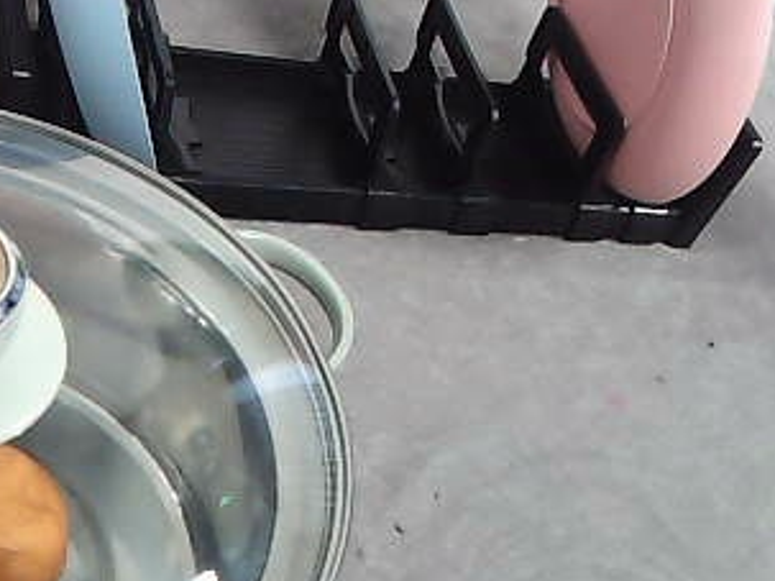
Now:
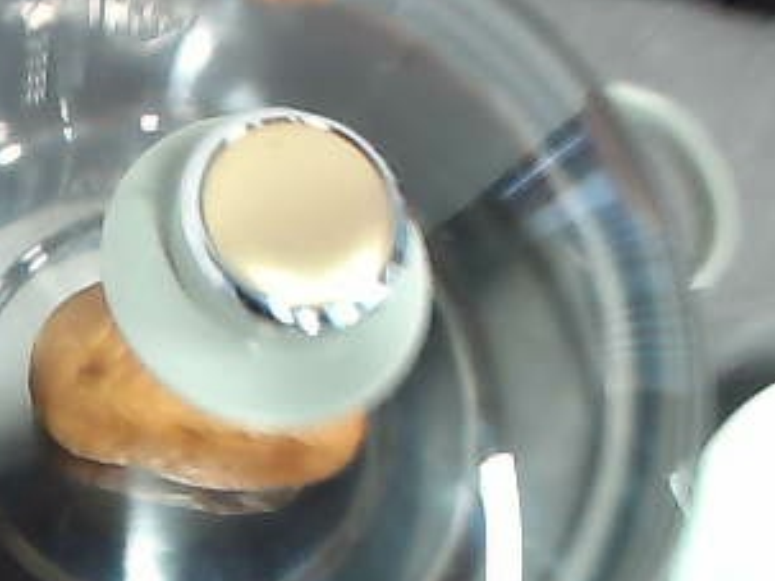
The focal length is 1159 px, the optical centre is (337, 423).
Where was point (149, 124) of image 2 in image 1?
out of view
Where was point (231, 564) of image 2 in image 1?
out of view
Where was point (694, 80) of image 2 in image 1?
[344, 281]
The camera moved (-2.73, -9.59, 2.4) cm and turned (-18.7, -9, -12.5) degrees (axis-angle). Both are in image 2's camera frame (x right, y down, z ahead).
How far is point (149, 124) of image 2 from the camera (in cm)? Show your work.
Match in image 1: out of view, so can't triangulate
Estimated depth ≈ 35.4 cm
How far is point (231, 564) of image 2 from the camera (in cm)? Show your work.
Match in image 1: out of view, so can't triangulate
Estimated depth ≈ 37.7 cm
